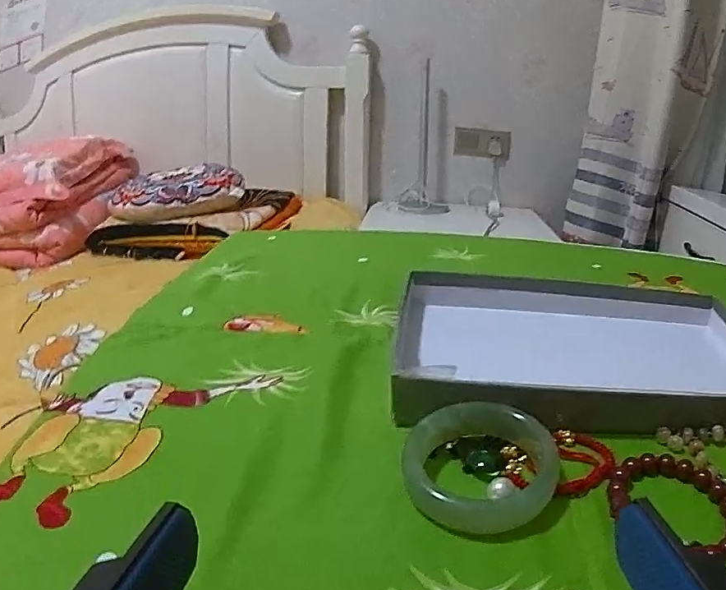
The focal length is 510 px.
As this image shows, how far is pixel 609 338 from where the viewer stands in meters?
0.378

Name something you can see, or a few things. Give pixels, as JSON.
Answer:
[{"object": "smooth pale jade bangle", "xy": [480, 478]}]

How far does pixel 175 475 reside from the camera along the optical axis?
0.246 m

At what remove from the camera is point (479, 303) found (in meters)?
0.425

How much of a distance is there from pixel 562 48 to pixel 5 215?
1.682 metres

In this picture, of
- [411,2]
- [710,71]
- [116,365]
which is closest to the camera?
[116,365]

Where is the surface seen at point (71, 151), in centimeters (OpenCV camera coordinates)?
(-86.9, -45.2, 129.7)

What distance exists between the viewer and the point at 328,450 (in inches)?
10.43

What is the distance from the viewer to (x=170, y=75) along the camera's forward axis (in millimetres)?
1483

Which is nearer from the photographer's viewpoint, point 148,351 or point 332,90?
point 148,351

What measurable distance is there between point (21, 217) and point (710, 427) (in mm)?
1477

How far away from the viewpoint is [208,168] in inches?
52.47

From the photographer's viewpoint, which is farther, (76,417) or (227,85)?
(227,85)

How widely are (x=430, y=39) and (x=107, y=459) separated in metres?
1.484

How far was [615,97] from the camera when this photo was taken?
1.127 metres

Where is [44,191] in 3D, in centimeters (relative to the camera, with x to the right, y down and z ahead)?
(-86.7, -30.8, 116.9)

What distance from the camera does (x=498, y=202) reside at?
141.3 cm

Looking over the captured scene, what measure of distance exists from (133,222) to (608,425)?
120.5cm
